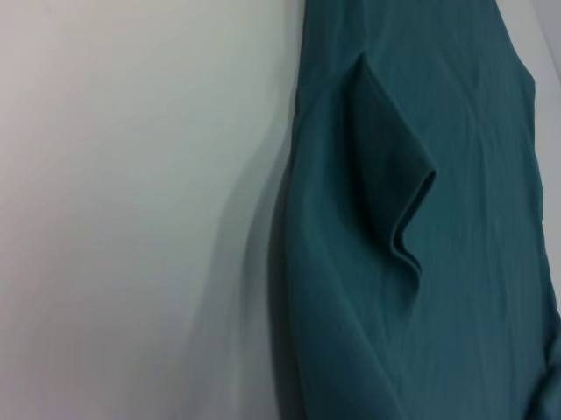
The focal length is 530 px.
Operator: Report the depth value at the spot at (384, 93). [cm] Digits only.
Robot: 24.8
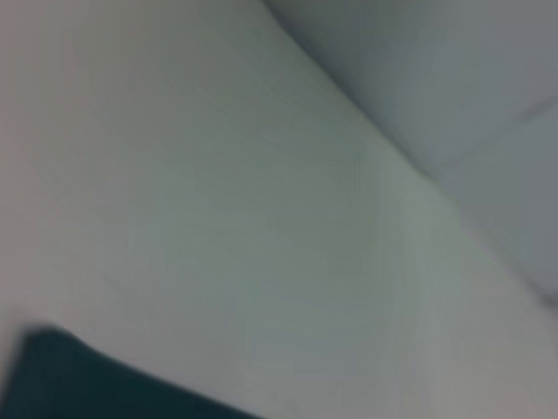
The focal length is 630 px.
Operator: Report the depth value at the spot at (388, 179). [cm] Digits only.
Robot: 84.1
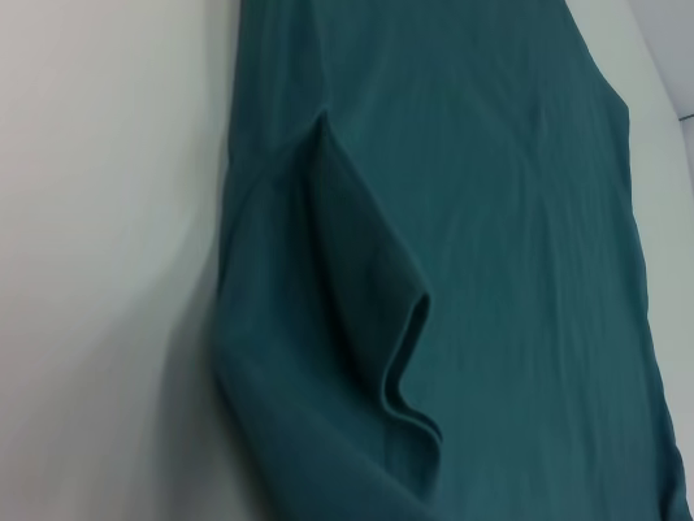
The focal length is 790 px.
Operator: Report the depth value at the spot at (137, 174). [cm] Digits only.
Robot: 21.4
